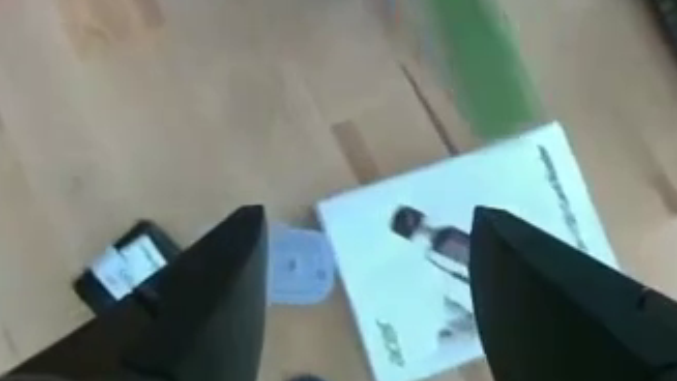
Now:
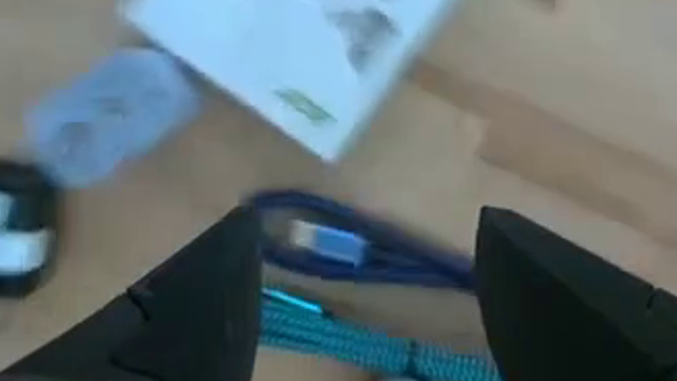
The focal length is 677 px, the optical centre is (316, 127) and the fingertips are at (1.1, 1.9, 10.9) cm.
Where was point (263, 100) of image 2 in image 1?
[367, 320]
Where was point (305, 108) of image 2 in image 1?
[391, 347]
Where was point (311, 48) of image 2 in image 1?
[420, 309]
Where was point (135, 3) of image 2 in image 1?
[330, 204]
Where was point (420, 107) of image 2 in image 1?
out of view
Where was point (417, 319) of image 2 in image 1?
out of view
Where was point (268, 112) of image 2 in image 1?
[366, 330]
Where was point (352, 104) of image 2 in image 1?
[421, 364]
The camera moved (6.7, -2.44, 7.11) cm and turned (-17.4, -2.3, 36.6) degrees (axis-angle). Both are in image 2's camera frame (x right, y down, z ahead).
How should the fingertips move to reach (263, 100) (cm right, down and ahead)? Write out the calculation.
Match in image 1: (367, 320)
Lens distortion: small
Corrected for the turn = (367, 320) rotated by (17.4, 2.3, -36.6) degrees = (431, 49)
Disparity in x = 431 - 263 = 168 px
Pixels from centre = 431 - 316 = 115 px
Depth = (focal length × move right - pixels from centre × move ahead) / disparity = (677 × 6.7 - 115 × 7.11) / 168 = (4535.9 - 817.65) / 168 = 3718.25 / 168 = 22.1 cm
Right of the camera = (x - centre x) × depth / focal length = (263 - 316) × 22.1 / 677 = -1.7 cm
Down from the camera = (y - centre y) × depth / focal length = (100 - 127) × 22.1 / 677 = -0.9 cm
Offset = (right, down, depth) - fingertips = (-1.7, -0.9, 22.1) - (1.1, 1.9, 10.9) = (-2.8, -2.8, 11.2) cm
If I closed now, would that point be between the fingertips? no
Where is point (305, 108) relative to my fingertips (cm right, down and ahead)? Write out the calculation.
Match in image 1: (391, 347)
Lens distortion: small
Corrected for the turn = (391, 347) rotated by (17.4, 2.3, -36.6) degrees = (465, 55)
Disparity in x = 465 - 305 = 160 px
Pixels from centre = 465 - 316 = 149 px
Depth = (focal length × move right - pixels from centre × move ahead) / disparity = (677 × 6.7 - 149 × 7.11) / 160 = (4535.9 - 1059.39) / 160 = 3476.51 / 160 = 21.7 cm
Right of the camera = (x - centre x) × depth / focal length = (305 - 316) × 21.7 / 677 = -0.4 cm
Down from the camera = (y - centre y) × depth / focal length = (108 - 127) × 21.7 / 677 = -0.6 cm
Offset = (right, down, depth) - fingertips = (-0.4, -0.6, 21.7) - (1.1, 1.9, 10.9) = (-1.5, -2.5, 10.8) cm
If I closed now, would that point be between the fingertips? no
